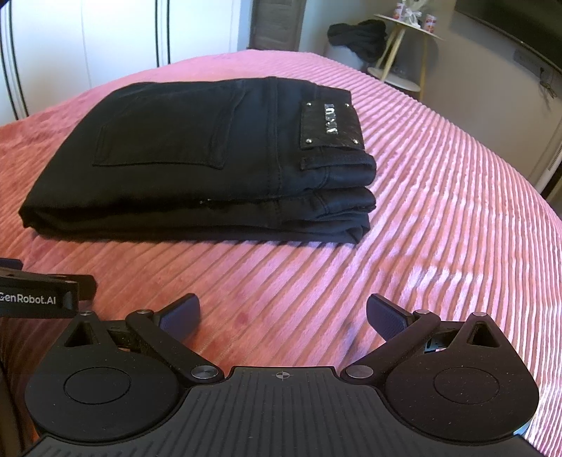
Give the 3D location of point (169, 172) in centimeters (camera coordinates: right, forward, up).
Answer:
(-9.0, 18.8, 5.0)

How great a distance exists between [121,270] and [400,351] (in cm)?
18.9

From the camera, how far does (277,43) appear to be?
2301 mm

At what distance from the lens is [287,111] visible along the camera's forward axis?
0.247 meters

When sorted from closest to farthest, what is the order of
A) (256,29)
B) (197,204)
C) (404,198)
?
(197,204) < (404,198) < (256,29)

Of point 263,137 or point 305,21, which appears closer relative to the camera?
point 263,137

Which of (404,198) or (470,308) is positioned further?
(404,198)

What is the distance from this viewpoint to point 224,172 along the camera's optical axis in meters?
0.192

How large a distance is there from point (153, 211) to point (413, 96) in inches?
73.21

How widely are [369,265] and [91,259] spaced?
8.87 inches

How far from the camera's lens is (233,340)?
0.153 metres

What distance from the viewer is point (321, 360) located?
150 mm

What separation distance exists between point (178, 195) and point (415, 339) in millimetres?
174

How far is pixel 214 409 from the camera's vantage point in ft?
0.147

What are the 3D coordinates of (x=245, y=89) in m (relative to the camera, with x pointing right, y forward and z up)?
(-0.044, 0.265, 0.167)

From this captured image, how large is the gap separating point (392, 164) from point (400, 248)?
128 millimetres

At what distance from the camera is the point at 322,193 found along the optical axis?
19.6 centimetres

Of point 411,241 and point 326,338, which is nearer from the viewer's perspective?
point 326,338

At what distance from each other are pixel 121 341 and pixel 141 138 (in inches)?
7.68

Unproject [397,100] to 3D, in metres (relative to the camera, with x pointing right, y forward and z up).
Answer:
(0.236, 0.459, 0.283)

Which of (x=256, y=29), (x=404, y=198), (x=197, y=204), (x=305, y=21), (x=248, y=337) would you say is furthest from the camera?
(x=256, y=29)

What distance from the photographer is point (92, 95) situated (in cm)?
35.8

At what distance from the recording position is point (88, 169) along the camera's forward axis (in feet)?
0.595
